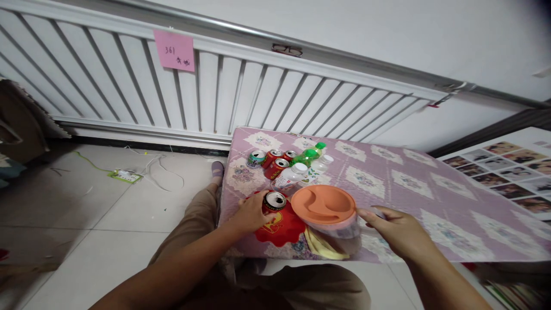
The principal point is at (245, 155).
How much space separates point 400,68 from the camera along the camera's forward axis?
1.960 ft

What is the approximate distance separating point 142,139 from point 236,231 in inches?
44.50

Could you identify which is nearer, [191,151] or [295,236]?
[295,236]

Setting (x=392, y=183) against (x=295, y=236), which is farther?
(x=392, y=183)

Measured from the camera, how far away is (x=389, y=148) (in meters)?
1.050

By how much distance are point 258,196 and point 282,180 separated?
0.386ft

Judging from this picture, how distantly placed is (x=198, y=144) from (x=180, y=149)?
20.4 centimetres

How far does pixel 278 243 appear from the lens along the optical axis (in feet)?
1.127

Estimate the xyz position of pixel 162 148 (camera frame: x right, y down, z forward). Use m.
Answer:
(-0.725, -0.084, 1.182)

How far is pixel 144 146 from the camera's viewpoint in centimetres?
117.1

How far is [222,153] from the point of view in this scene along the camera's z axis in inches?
55.51

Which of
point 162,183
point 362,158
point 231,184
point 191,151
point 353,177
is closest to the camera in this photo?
point 231,184

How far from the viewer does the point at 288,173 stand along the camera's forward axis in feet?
1.385

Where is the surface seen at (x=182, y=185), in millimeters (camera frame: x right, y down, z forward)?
(-447, 280, 957)

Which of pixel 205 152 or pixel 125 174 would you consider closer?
pixel 125 174

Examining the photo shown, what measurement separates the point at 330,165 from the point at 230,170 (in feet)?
1.687

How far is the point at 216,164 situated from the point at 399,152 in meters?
1.389

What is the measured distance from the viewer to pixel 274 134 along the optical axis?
0.864 metres

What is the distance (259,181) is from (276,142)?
36.6 cm

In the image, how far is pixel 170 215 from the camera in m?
0.813

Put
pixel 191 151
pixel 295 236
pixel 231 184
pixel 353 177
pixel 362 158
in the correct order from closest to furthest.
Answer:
pixel 295 236
pixel 231 184
pixel 353 177
pixel 362 158
pixel 191 151

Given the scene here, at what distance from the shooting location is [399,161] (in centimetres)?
89.4

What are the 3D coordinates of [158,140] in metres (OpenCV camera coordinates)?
(-0.670, -0.157, 1.044)
